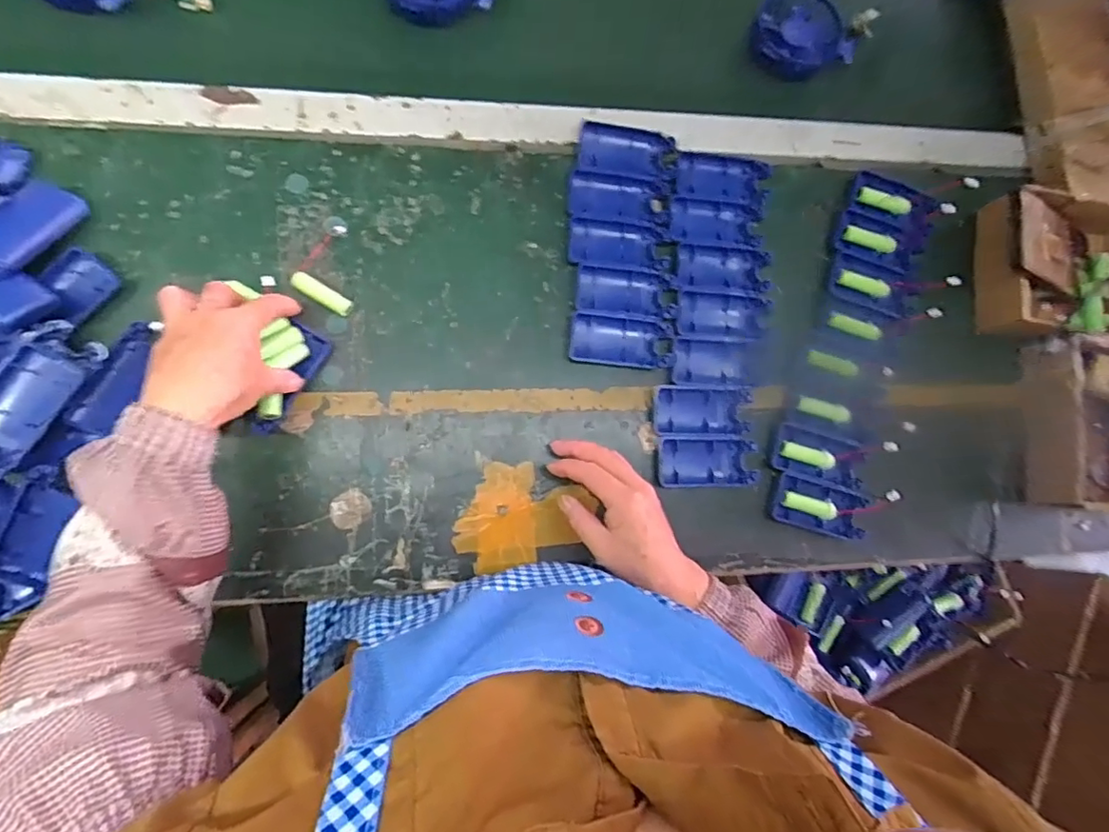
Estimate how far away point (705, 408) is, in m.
0.517
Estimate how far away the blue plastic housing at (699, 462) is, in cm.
52.0
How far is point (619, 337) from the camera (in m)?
0.514
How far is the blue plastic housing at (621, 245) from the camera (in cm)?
53.1
